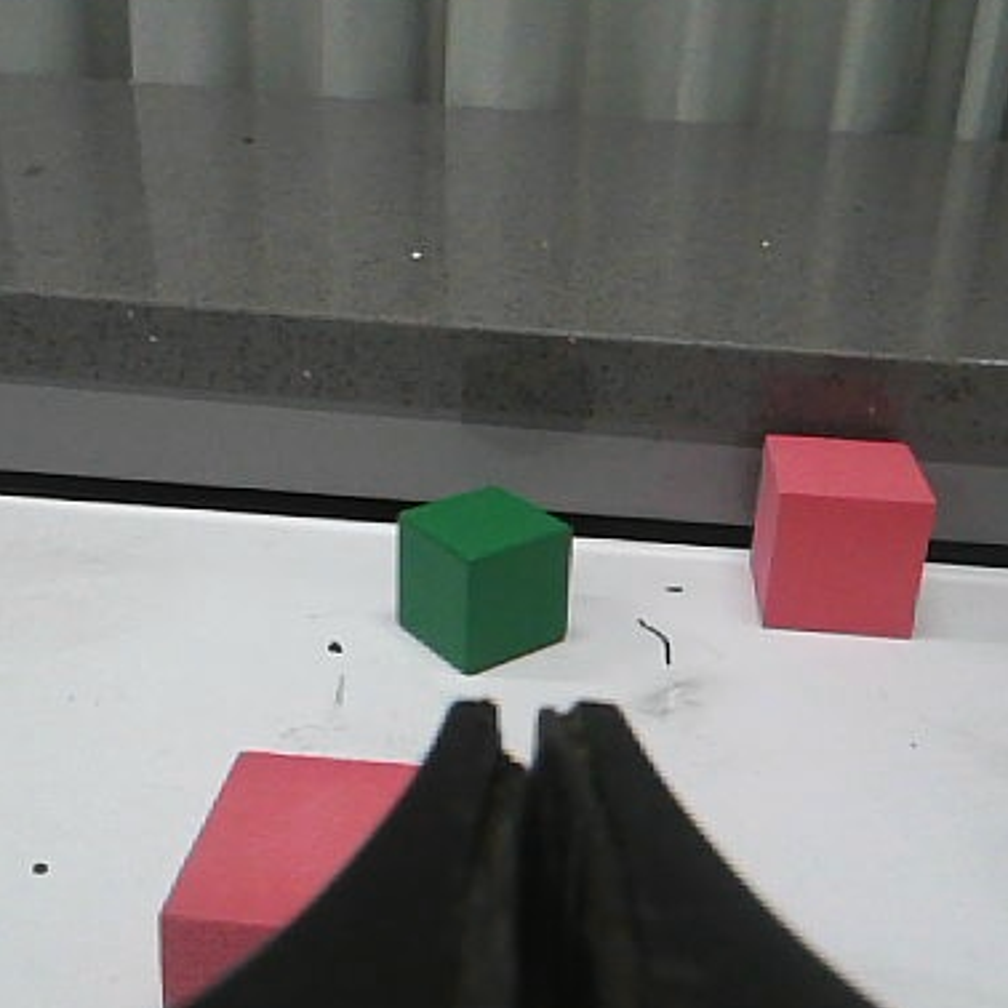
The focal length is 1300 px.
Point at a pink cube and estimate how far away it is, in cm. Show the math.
Location: (846, 510)
Edge pixels: (834, 629), (852, 441)
Apparent size = sqrt((852 - 834)^2 + (629 - 441)^2) = 189 px
True size ≈ 7.9 cm
Depth = focal length * true size / apparent size = 1300 * 7.9 / 189 = 54.3 cm
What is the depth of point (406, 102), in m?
1.12
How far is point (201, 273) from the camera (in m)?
0.60
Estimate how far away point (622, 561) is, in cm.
56.5
